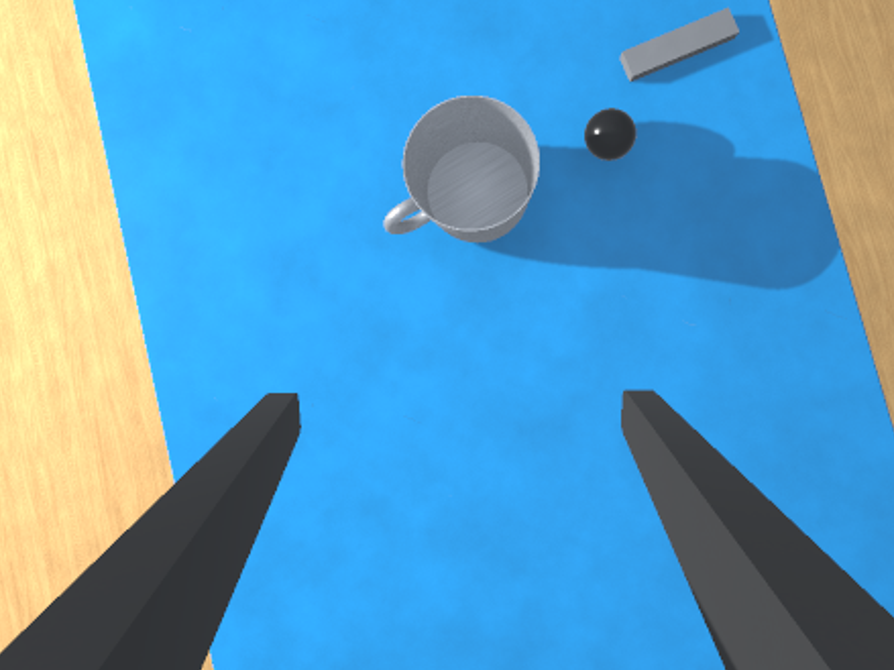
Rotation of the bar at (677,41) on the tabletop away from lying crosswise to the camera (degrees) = 22
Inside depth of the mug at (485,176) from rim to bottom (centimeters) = 9
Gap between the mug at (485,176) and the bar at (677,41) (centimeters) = 11
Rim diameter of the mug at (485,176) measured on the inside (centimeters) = 9
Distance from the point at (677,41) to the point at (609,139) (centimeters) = 11
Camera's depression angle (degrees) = 84
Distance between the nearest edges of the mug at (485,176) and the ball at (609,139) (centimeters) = 5
